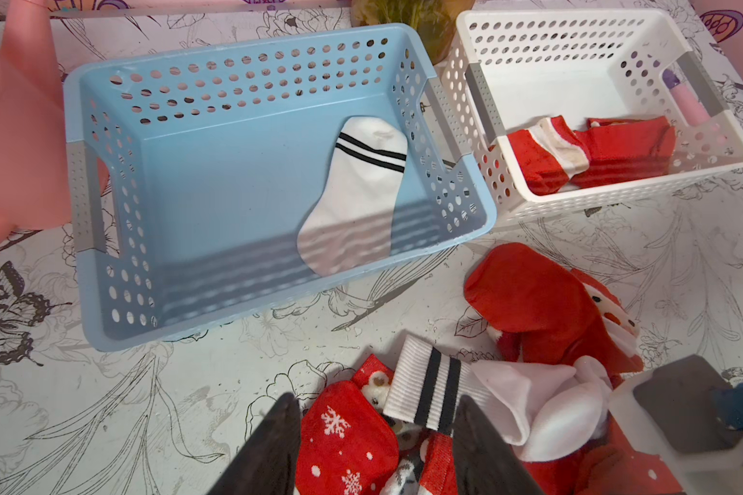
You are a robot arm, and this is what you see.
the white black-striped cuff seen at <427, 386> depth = 10 inches
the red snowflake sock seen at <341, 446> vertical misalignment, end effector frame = 6 inches down
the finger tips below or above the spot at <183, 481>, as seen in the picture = above
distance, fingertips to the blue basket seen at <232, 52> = 12 inches
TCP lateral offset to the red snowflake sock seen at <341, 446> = 1 inch to the left
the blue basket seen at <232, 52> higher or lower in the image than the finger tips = higher
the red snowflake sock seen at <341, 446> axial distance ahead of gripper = 3 inches
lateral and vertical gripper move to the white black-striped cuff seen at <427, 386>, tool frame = 2 inches right and 5 inches down
